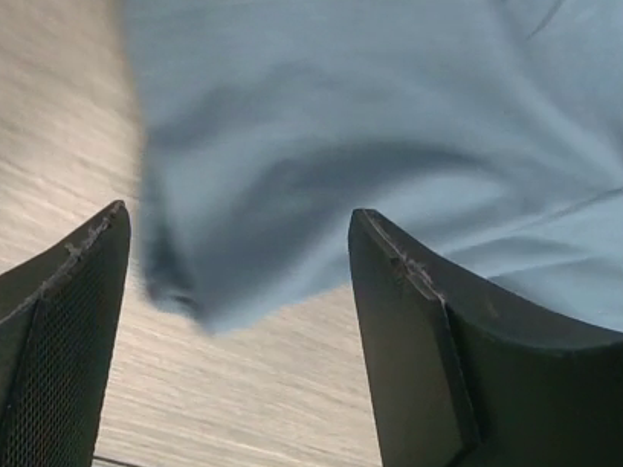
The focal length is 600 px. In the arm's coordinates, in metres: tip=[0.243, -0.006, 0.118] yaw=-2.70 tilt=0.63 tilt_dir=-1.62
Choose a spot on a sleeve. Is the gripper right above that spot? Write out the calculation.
Sleeve: pixel (300, 110)
Going straight down, the gripper lands at: (163, 112)
Error right in the image ≈ 0.065 m
Error up in the image ≈ -0.008 m
Image right, in the arm's axes = (cos(yaw), sin(yaw)) = (cos(-2.70), sin(-2.70)) = (-0.904, -0.427)
Image up, in the arm's axes = (-sin(yaw), cos(yaw)) = (0.427, -0.904)
Move = error right × image right + error up × image up = 0.065 × (-0.904, -0.427) + (-0.008) × (0.427, -0.904) = (-0.062, -0.021) m
Goal = tip + move = (0.243, -0.006) + (-0.062, -0.021) = (0.181, -0.027) m
Length of the move = √((-0.062)² + (-0.021)²) = 0.065 m
Lined up (within 0.02 m)? 0.065 ≥ 0.02, so no
